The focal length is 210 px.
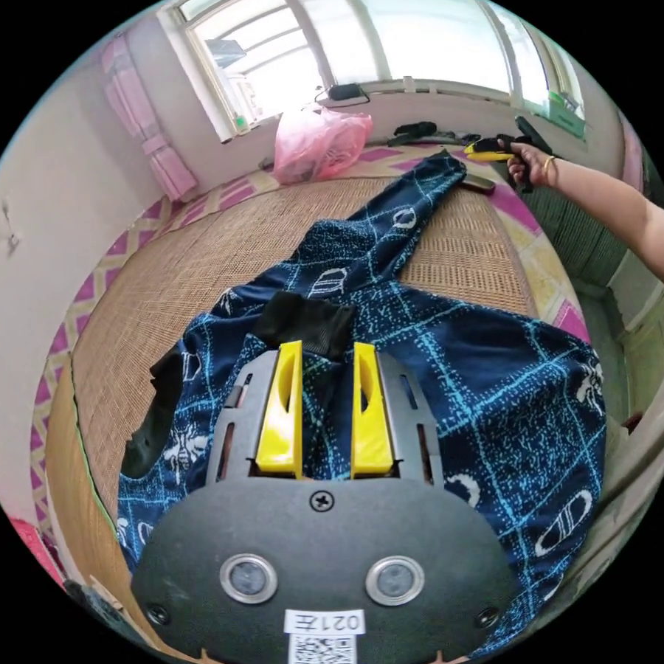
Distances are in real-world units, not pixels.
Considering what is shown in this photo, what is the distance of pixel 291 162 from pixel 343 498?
2.670 ft

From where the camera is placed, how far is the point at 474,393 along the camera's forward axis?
0.488 ft

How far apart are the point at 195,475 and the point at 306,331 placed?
0.700ft

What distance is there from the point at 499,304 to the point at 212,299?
1.486ft

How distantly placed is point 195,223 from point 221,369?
0.895 metres

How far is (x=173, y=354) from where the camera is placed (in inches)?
10.10

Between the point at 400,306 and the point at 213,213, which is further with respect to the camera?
the point at 213,213

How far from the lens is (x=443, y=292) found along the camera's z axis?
0.236 meters

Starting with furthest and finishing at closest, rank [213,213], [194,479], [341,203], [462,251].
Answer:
1. [213,213]
2. [341,203]
3. [462,251]
4. [194,479]

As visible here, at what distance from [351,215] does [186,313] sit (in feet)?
1.252

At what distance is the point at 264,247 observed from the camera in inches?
15.48

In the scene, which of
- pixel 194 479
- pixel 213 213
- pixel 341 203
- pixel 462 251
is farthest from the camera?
pixel 213 213

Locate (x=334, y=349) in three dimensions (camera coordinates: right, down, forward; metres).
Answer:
(0.003, 0.017, 0.207)

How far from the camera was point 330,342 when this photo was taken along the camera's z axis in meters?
0.212

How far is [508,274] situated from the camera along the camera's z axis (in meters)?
0.228

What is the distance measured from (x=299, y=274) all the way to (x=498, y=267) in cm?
29.8

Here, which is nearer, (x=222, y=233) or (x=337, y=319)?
(x=337, y=319)

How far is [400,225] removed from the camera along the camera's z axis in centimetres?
29.1

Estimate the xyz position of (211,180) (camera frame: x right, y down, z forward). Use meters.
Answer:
(-0.913, -1.175, 1.188)

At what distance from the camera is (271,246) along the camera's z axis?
0.387m

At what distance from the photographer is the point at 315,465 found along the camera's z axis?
16.1cm

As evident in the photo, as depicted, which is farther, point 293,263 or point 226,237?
point 226,237

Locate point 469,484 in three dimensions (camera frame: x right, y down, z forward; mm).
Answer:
(114, 122, 118)
